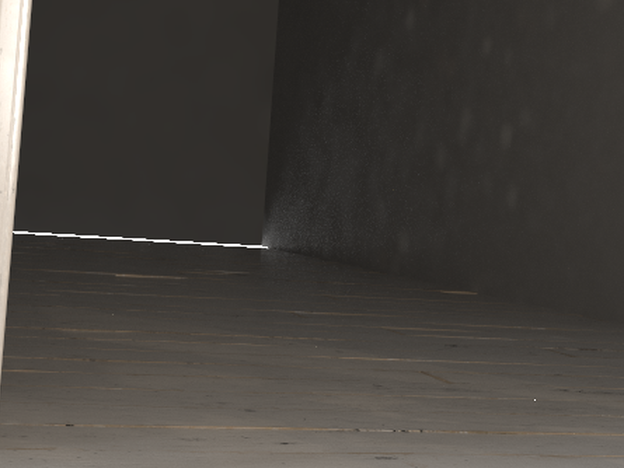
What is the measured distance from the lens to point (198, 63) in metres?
7.77

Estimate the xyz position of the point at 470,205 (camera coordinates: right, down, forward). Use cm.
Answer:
(66, -12, 522)

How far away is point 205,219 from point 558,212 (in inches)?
143

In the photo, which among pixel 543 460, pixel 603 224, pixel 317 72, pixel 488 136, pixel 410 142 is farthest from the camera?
pixel 317 72

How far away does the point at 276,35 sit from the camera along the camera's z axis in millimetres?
7891

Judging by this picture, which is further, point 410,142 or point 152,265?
point 410,142

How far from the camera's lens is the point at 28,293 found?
11.8 feet

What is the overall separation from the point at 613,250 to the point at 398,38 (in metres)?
2.13

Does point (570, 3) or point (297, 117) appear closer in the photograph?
point (570, 3)

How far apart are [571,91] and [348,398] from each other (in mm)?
2604

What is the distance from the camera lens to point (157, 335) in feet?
9.40

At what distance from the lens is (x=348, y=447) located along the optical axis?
5.80ft

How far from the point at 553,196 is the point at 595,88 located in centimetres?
45

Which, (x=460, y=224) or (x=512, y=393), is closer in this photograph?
(x=512, y=393)

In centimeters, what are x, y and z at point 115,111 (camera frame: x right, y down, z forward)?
(-122, -76, 761)

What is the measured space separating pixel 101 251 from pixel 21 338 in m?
3.43

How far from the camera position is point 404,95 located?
592 cm

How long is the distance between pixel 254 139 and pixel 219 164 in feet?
0.93

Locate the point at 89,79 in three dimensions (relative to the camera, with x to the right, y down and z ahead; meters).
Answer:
(-1.38, -0.95, 7.55)

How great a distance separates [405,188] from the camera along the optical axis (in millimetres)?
5851

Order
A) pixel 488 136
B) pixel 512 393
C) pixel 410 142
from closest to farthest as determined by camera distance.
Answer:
1. pixel 512 393
2. pixel 488 136
3. pixel 410 142

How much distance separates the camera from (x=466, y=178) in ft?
17.3

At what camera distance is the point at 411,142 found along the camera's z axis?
5818 millimetres
